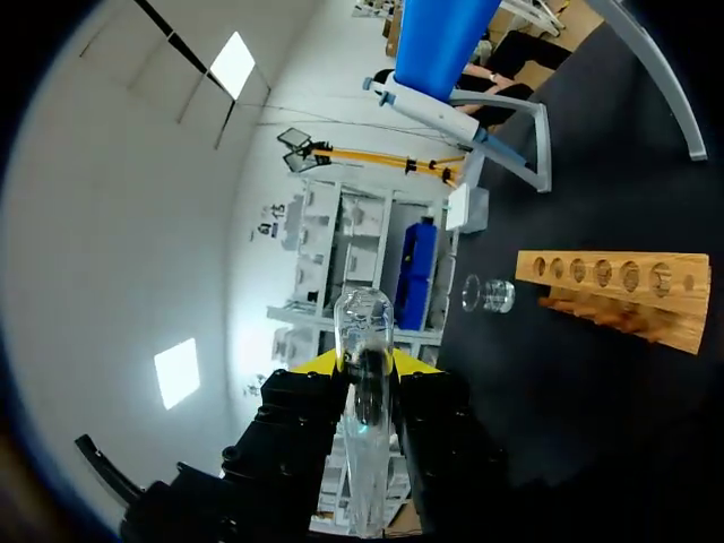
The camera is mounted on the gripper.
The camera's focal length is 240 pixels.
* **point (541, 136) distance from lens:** 27.2 cm
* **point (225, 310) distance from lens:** 243.8 cm
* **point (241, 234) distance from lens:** 240.0 cm
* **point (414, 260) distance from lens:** 178.0 cm
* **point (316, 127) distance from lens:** 229.6 cm
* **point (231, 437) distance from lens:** 248.9 cm
